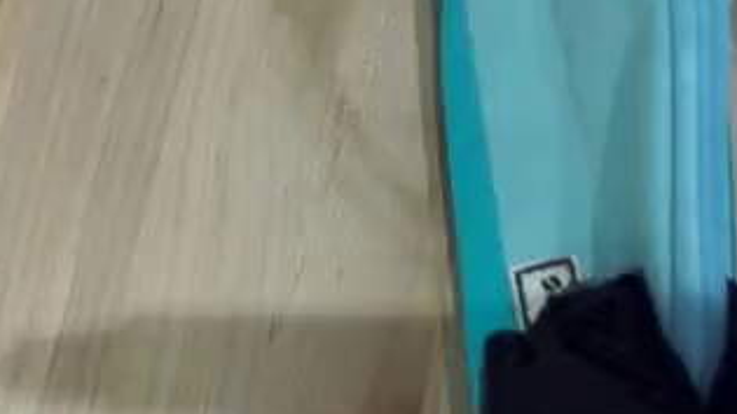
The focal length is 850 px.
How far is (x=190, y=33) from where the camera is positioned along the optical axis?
275mm

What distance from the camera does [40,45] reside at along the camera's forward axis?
0.895 ft

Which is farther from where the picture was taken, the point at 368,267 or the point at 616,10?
the point at 368,267

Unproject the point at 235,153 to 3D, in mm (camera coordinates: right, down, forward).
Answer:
(-40, -16, 267)

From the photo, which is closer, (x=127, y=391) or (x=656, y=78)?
(x=656, y=78)

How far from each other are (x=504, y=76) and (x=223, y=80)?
0.310 ft

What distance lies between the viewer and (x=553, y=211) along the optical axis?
0.211 m

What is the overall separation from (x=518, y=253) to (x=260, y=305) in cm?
8.3

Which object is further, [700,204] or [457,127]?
[457,127]

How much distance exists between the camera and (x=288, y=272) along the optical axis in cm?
25.9

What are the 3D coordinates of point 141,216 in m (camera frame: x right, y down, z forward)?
(-0.066, 0.003, 0.262)

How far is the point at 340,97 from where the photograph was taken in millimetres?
272

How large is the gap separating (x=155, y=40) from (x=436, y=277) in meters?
0.113

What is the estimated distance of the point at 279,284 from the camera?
258mm

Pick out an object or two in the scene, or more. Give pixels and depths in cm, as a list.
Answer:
- pencil pouch (581, 64): 20.7 cm
- pale wooden bench (54, 157): 26.5 cm

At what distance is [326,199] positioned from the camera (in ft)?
0.869

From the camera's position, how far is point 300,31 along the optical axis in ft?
0.909
